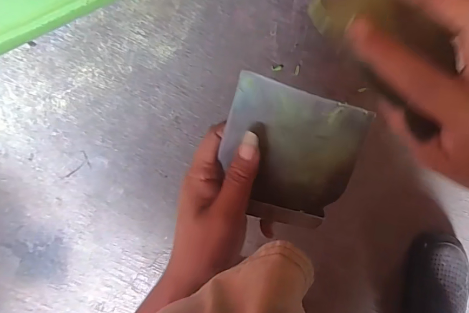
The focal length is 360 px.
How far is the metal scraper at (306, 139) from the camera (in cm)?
31.5
